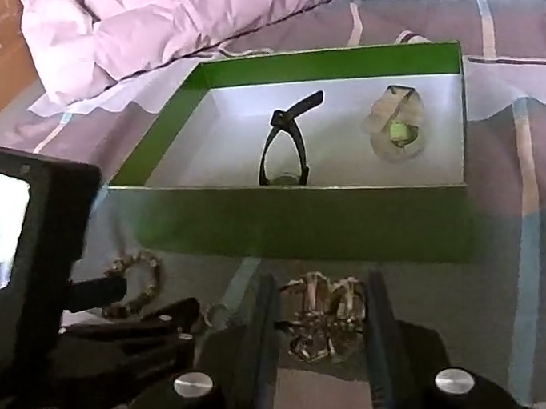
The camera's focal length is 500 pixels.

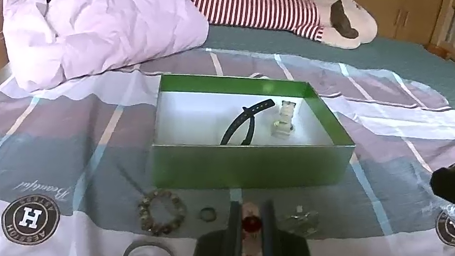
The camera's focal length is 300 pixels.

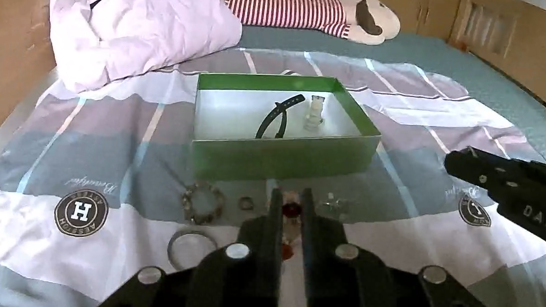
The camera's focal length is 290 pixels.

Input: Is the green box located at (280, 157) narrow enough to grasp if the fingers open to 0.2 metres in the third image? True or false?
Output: False
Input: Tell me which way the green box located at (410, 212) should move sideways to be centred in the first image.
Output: Left
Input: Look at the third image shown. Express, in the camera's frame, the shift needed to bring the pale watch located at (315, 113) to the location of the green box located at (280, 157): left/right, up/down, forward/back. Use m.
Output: Left by 0.058 metres, down by 0.065 metres and back by 0.114 metres
